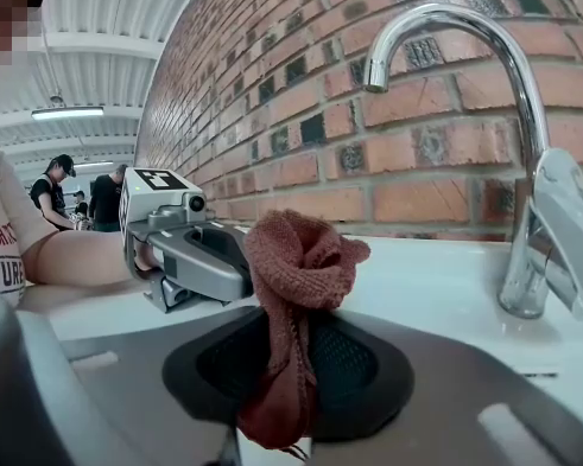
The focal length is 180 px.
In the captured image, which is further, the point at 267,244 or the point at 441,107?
the point at 441,107

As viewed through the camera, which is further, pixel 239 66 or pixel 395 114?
pixel 239 66

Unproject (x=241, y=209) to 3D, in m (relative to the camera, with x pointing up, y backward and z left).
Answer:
(0.058, -0.433, 0.124)

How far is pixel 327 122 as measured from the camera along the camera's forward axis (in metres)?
0.237

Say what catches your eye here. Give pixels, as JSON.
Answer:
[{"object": "cloth", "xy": [295, 299]}, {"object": "faucet", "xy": [533, 129]}]

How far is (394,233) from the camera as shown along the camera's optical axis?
21.2cm

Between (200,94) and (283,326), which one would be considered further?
(200,94)

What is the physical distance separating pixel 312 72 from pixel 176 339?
0.355 m

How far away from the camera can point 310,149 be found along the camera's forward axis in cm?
26.8

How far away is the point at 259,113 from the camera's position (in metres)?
0.324

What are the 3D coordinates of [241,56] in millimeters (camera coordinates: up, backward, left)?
(442, -322, 130)

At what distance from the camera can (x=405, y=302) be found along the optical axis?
15.0cm

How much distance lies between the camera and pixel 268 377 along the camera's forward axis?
0.095 m

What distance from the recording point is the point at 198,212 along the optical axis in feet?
0.625

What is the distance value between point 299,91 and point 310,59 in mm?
60

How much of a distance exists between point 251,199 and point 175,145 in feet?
2.293

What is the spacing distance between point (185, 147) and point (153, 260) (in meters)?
0.674

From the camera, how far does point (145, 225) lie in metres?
0.146
